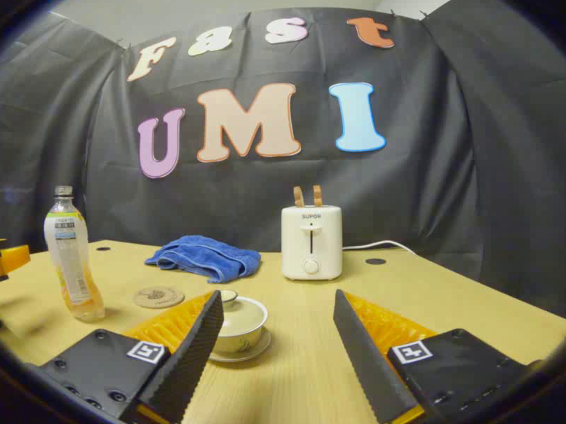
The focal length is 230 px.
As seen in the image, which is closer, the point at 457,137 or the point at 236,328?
the point at 236,328

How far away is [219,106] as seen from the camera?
79.7 centimetres

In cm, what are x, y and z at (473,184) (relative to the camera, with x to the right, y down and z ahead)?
(72.8, -11.0, 62.7)

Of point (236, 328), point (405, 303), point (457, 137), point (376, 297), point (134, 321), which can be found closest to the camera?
point (236, 328)

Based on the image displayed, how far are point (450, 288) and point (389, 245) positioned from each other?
0.412m

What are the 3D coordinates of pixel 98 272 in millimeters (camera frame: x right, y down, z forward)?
(-486, 187, 425)

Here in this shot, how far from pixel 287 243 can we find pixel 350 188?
38.7cm

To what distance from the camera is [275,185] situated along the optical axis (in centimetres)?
80.3

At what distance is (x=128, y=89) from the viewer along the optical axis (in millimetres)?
896

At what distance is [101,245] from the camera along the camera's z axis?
752 mm

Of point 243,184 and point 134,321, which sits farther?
point 243,184

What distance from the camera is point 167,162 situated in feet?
2.827

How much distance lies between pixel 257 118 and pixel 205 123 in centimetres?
22.6

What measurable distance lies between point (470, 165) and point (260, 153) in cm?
82.4

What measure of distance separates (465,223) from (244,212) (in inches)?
33.80

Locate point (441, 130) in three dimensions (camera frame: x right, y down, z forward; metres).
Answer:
(0.606, -0.346, 0.648)

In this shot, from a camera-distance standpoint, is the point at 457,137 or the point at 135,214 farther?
the point at 135,214

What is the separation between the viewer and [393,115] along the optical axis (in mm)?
697

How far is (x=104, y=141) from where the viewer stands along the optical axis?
2.842 ft

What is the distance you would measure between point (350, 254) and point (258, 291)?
0.397m

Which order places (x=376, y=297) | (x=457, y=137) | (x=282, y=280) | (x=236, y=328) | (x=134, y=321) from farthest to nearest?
(x=457, y=137)
(x=282, y=280)
(x=376, y=297)
(x=134, y=321)
(x=236, y=328)

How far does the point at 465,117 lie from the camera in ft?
1.988

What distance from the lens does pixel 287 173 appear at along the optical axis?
79.4 cm
